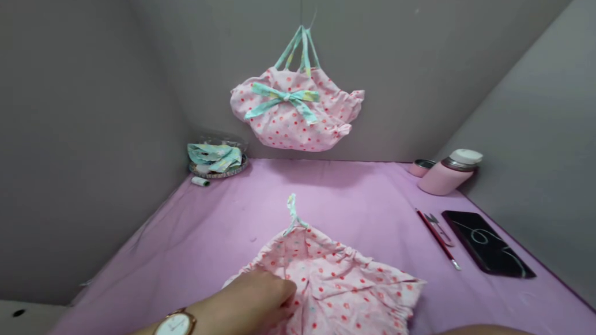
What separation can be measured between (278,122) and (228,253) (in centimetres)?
36.8

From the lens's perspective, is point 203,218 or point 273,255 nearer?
point 273,255

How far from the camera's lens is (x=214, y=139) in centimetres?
58.6

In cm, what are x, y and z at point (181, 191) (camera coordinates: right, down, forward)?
(-32.2, 8.7, 46.8)

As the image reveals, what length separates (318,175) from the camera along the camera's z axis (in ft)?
1.857

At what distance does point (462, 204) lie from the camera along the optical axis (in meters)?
0.476

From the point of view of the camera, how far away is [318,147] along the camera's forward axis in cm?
43.9

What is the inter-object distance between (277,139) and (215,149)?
0.213 metres

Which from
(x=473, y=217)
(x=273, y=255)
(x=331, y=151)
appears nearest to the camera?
(x=273, y=255)

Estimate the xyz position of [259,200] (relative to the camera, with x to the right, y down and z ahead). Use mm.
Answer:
(-98, 112, 444)

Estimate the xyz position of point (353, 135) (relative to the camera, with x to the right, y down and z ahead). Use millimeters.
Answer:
(186, -142, 643)

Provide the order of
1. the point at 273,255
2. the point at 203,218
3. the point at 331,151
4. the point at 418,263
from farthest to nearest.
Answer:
1. the point at 331,151
2. the point at 203,218
3. the point at 418,263
4. the point at 273,255

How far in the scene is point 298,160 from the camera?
2.097ft

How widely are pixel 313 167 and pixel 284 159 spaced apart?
0.372 feet

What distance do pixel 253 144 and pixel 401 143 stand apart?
51.0cm

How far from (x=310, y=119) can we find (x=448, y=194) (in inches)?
18.40

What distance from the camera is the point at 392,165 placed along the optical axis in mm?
641

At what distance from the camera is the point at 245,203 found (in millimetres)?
431

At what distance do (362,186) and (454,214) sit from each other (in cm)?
22.0

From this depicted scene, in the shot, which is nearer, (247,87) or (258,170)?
(247,87)

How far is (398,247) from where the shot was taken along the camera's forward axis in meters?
0.343

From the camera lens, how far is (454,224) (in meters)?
0.406

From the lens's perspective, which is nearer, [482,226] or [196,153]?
[482,226]
